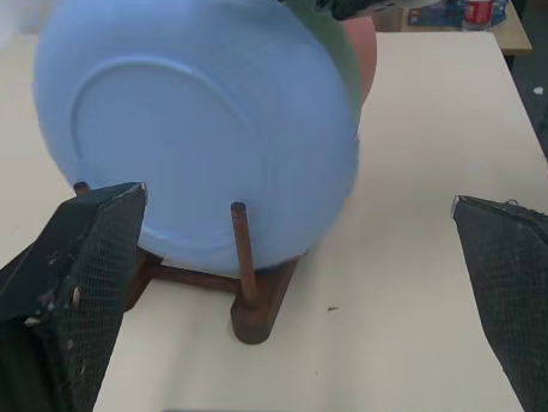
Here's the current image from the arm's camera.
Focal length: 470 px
[request] Can you tell how far the spot at column 188, row 240 is from the camera? Report lengths in cm. Number only.
[reply] 27.3
[request] Depth order question: does the spot at column 509, row 115 come after the spot at column 533, row 283 going away from the camera?
[reply] Yes
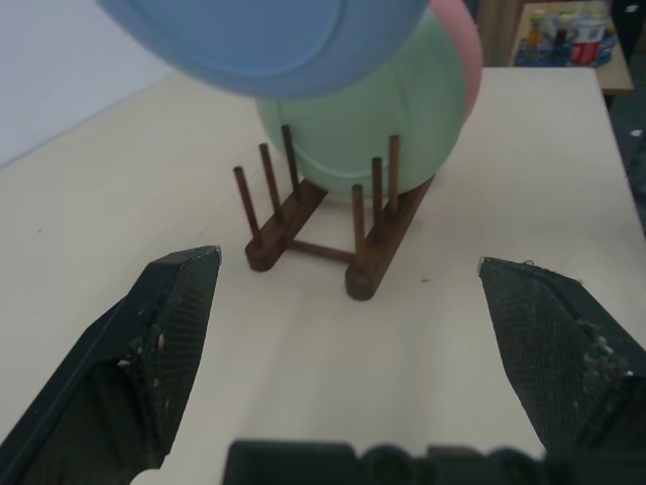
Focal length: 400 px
[request] Can you tell how far the spot at column 116, row 392 is from the camera? Report lengths in cm. Number only.
[reply] 6.1
[request] Depth order question: does the spot at column 417, row 217 come after the spot at column 141, row 306 going away from the camera?
[reply] Yes
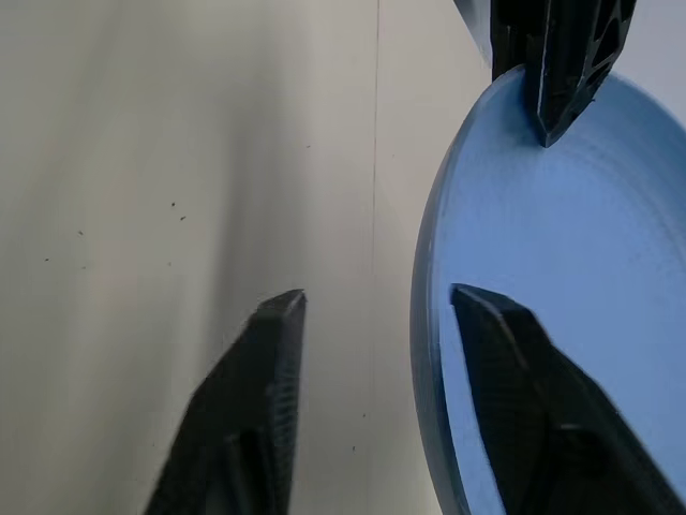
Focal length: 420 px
[request] Can you tell how far the spot at column 273, row 235 is from the camera? Report lengths in cm. Number only.
[reply] 23.7
[request] Depth order question: does the spot at column 541, row 254 come after the spot at column 202, row 161 going away from the camera?
[reply] No
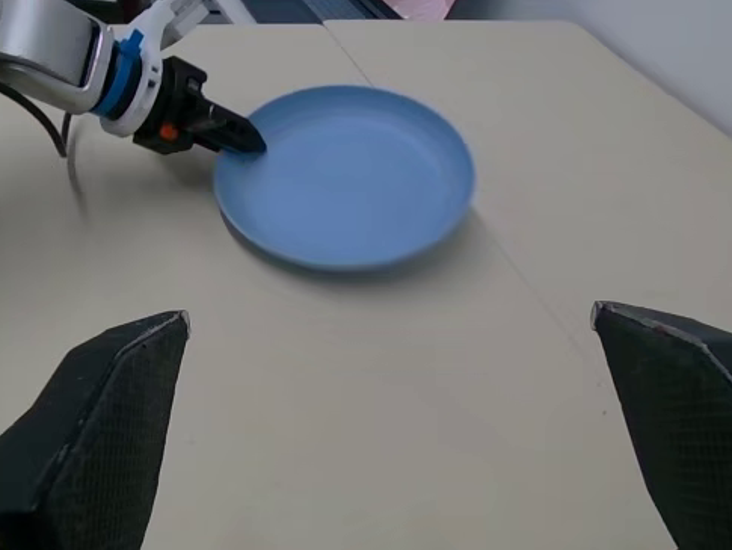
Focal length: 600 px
[request] Can you tell how far the spot at column 255, row 171 is from the camera? Report lengths in cm. Number only.
[reply] 46.9
[request] Depth order question: does the spot at column 605, row 76 come after the spot at column 521, row 224 going away from the camera?
[reply] Yes
